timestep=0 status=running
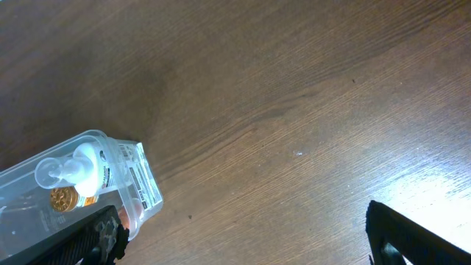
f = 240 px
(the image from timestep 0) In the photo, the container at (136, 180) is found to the left of the gripper.
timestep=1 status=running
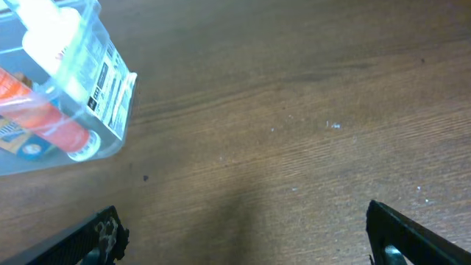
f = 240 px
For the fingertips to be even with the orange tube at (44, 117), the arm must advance 9.6 centimetres.
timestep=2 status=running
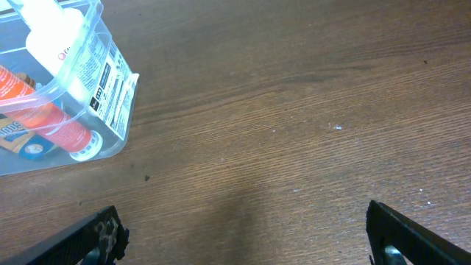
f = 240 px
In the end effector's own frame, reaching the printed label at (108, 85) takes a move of 11.7 centimetres to the left, 1.8 centimetres up and 14.8 centimetres forward.
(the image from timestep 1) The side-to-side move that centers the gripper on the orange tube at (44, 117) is 14.5 centimetres to the left.
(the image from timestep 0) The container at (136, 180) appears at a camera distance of 30.1 centimetres.
